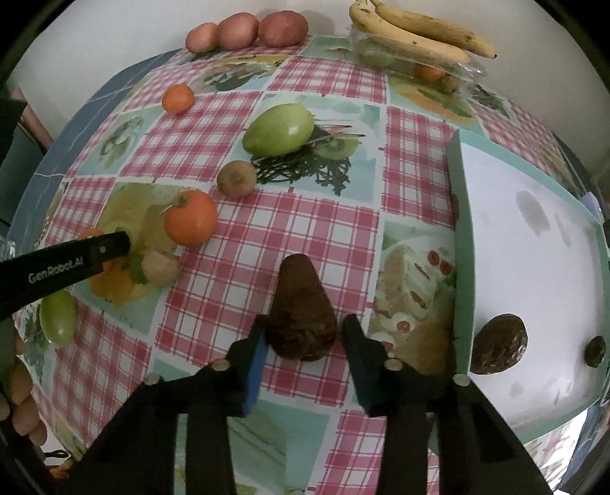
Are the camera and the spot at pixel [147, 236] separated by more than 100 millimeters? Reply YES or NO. YES.
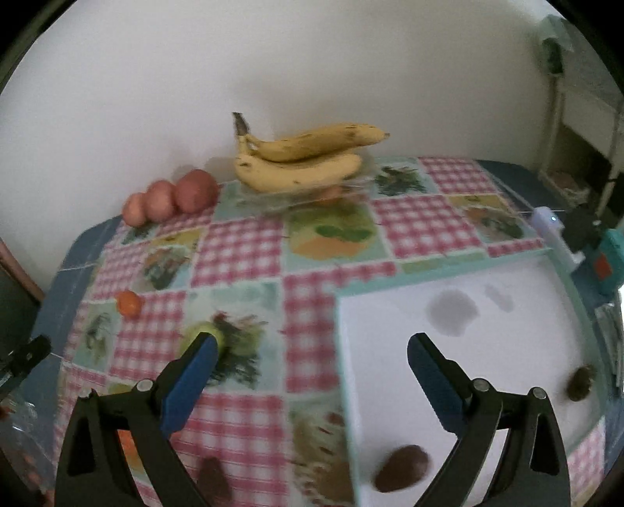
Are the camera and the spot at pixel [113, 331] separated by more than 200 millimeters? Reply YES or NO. YES.
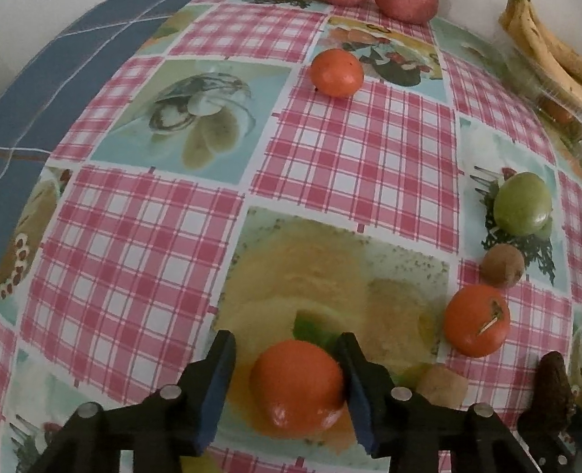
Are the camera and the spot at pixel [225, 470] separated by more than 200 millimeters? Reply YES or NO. NO.
